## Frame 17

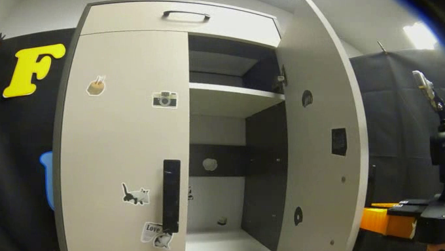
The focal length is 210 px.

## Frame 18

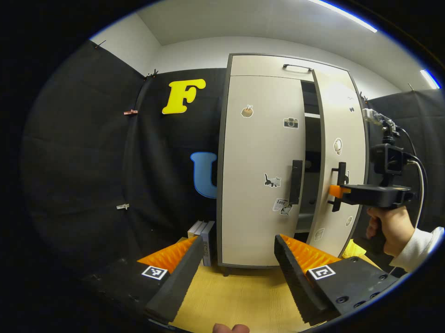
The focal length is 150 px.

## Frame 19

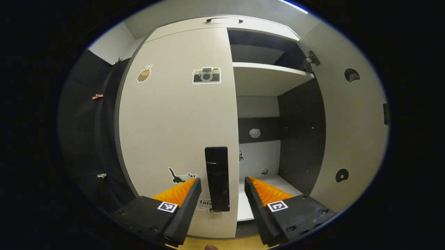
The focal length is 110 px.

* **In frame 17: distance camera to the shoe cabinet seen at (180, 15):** 485 mm
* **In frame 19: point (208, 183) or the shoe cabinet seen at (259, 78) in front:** point (208, 183)
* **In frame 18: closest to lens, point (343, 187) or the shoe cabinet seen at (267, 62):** point (343, 187)
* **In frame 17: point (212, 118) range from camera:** 773 mm
